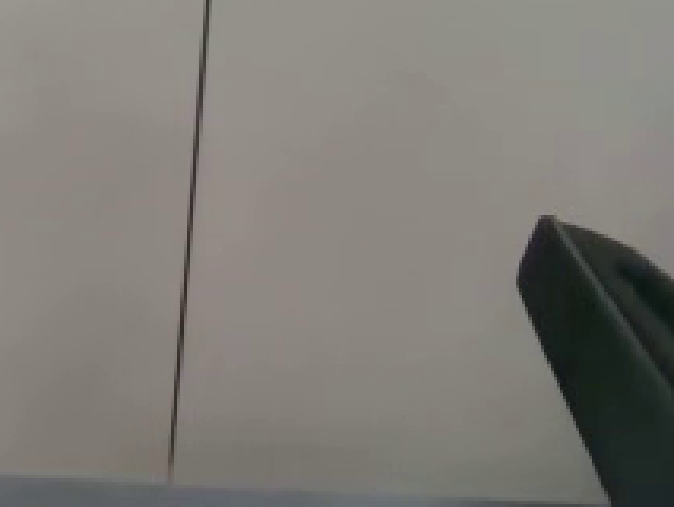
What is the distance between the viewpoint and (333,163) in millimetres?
600

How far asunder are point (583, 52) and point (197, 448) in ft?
1.187

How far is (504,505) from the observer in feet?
2.899

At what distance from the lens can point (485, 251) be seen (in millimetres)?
659

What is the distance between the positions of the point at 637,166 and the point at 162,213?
0.871 feet

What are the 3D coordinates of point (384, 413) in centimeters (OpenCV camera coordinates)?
(2.9, 11.0, 74.1)

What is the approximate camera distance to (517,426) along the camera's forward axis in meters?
0.765

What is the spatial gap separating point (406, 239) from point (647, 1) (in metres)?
0.175

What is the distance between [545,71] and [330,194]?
0.128 metres

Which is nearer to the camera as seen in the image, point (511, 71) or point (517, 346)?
point (511, 71)

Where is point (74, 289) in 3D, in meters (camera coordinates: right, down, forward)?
(-0.162, 0.022, 0.627)

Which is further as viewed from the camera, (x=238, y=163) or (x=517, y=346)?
(x=517, y=346)

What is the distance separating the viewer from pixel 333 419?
0.736 m

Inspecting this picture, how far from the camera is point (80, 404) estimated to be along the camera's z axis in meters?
0.690

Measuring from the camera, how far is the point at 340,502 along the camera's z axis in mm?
857

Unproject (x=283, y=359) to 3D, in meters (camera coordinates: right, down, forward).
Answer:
(-0.037, 0.070, 0.693)

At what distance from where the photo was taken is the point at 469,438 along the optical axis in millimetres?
769

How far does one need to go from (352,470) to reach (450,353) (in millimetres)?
127

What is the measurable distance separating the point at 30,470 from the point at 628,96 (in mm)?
456

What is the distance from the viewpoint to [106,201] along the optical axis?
23.15 inches
